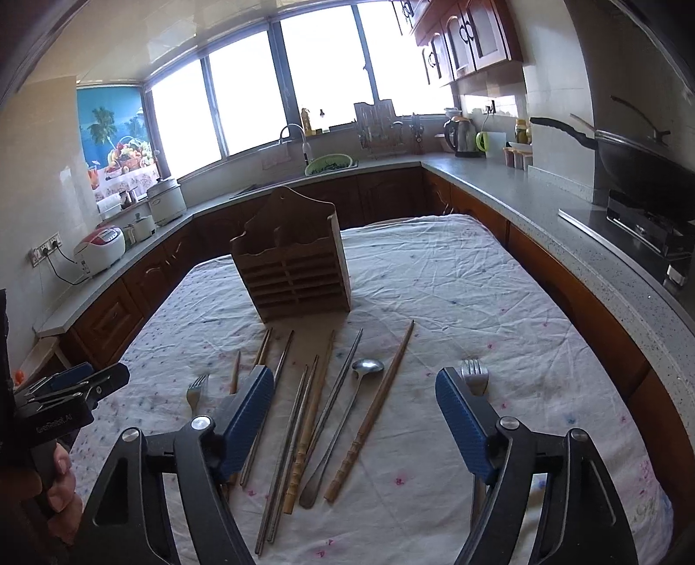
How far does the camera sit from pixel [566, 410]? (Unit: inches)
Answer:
Maybe 7.2 inches.
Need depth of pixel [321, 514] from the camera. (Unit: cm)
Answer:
16.5 centimeters or so.
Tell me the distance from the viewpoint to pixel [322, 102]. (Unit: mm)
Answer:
Approximately 1666 millimeters.
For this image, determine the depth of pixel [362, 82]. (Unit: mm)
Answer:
Pixel [362, 82] sits about 1568 millimeters away.
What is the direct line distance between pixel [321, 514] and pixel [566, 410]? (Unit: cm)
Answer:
That's roughly 24.5 centimeters.
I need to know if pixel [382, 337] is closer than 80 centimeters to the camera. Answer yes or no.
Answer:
Yes.
